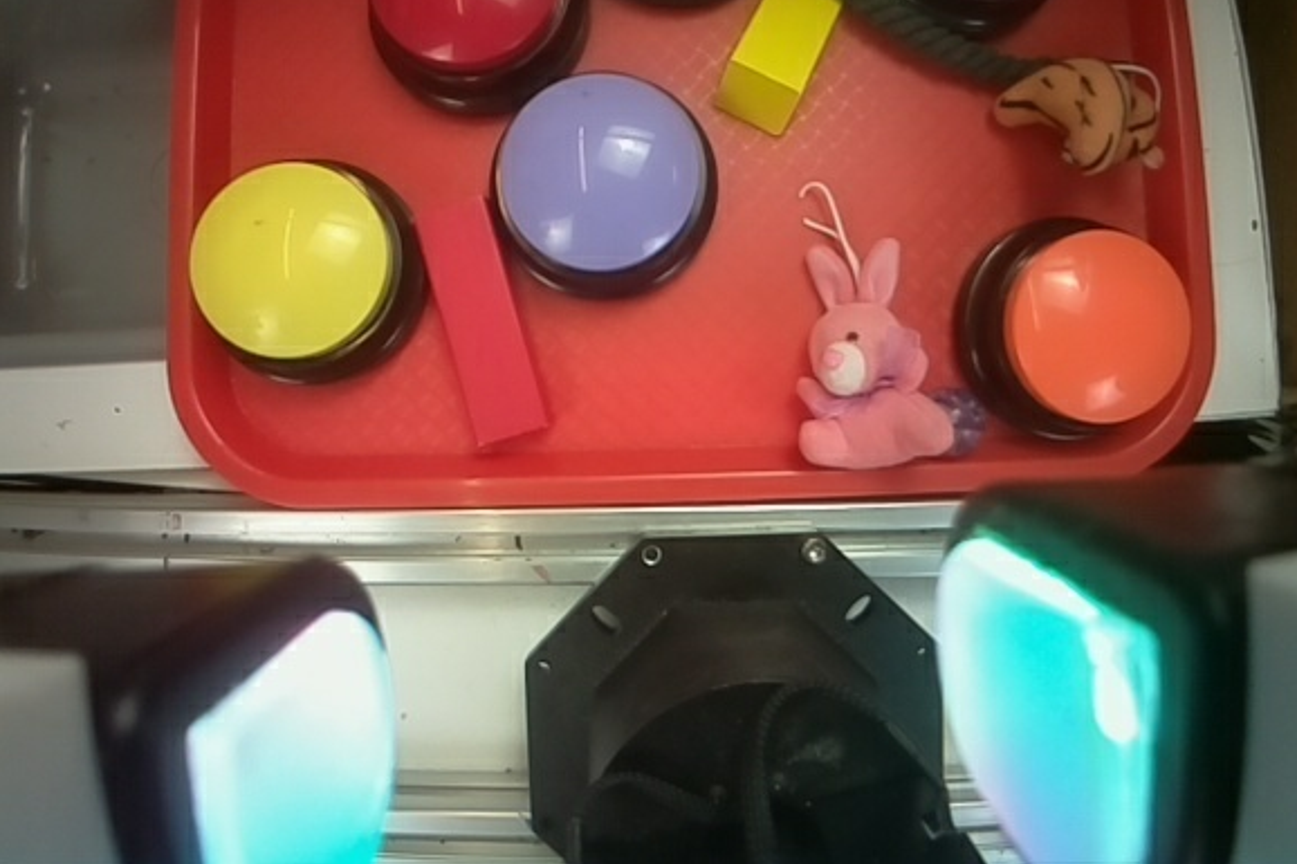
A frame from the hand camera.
real length of the long red block seen at (485, 324) = 9 cm.
the long red block seen at (485, 324) width (real) = 3 cm.
line length the red tray seen at (667, 427) to the small yellow wedge block seen at (779, 50) = 15 cm.
